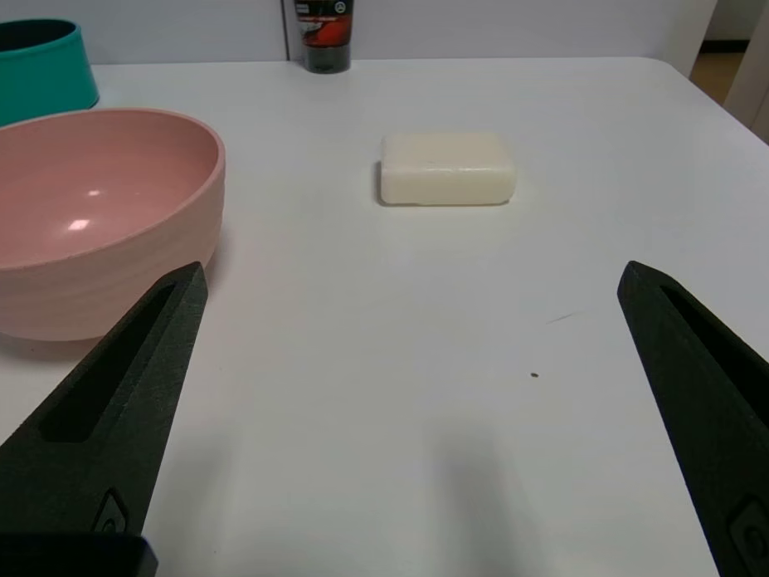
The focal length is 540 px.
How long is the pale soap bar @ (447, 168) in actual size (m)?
0.086 m
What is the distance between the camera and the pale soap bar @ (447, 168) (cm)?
34.0 cm
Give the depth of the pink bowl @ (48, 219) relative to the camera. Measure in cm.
30.5 cm
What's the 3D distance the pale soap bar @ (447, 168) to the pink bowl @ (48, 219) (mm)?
238 mm
